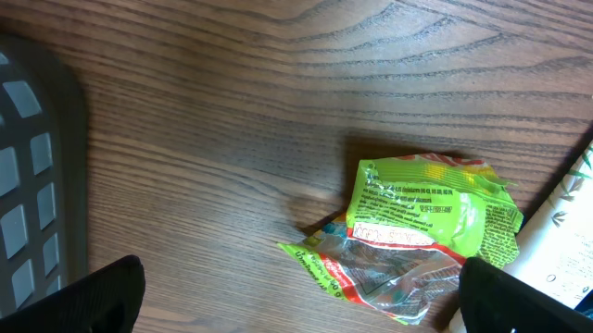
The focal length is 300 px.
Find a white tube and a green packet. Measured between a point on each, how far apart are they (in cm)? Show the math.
White tube: pixel (552, 265), depth ≈ 20.1 cm
Green packet: pixel (431, 203), depth ≈ 15.8 cm
Difference across the image ≈ 11.3 cm
Depth difference = 20.1 - 15.8 = 4.3 cm
Straight-line distance = sqrt(difference across the image^2 + depth difference^2) = sqrt(11.3^2 + 4.3^2) = 12.1 cm
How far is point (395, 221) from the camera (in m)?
0.17
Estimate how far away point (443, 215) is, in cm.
16.0
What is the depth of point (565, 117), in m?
0.19
